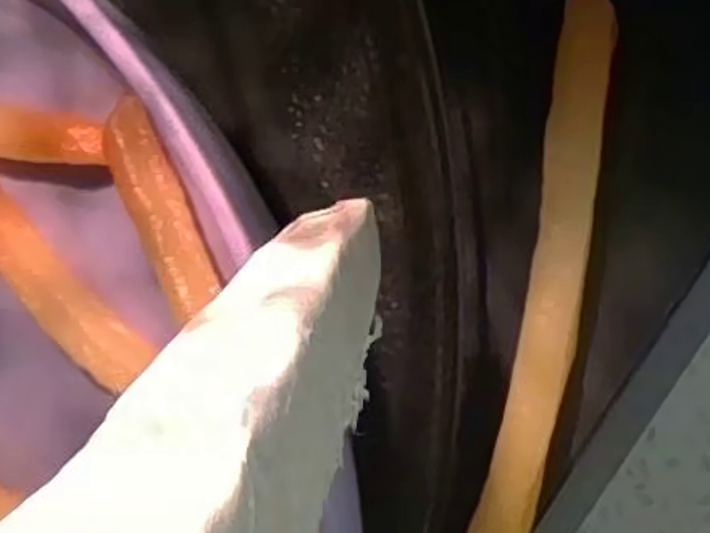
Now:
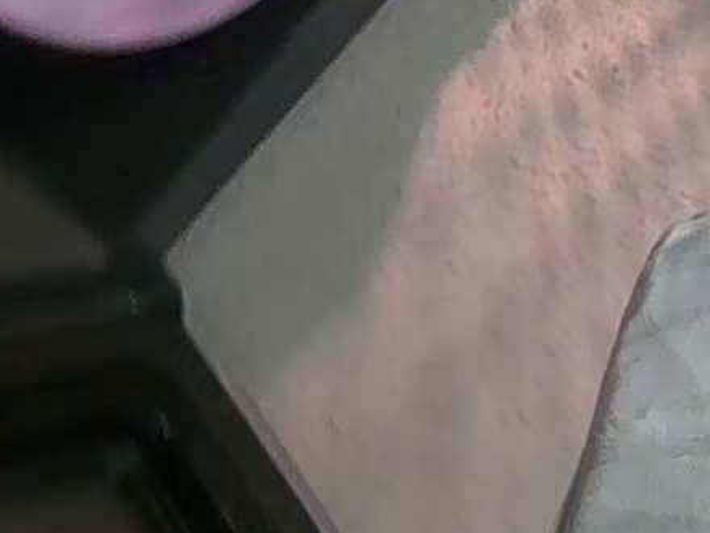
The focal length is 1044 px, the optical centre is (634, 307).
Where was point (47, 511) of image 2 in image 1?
out of view
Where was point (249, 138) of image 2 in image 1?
out of view
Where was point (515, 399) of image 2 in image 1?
out of view
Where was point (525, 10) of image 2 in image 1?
out of view
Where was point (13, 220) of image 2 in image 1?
out of view
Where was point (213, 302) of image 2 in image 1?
out of view
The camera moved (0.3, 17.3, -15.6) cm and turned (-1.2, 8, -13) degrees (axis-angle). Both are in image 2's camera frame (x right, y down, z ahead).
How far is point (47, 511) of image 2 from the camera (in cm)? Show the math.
Match in image 1: out of view, so can't triangulate
Depth by eye: about 32.9 cm
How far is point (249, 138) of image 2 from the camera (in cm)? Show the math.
Match in image 1: out of view, so can't triangulate
Depth by eye: about 37.5 cm
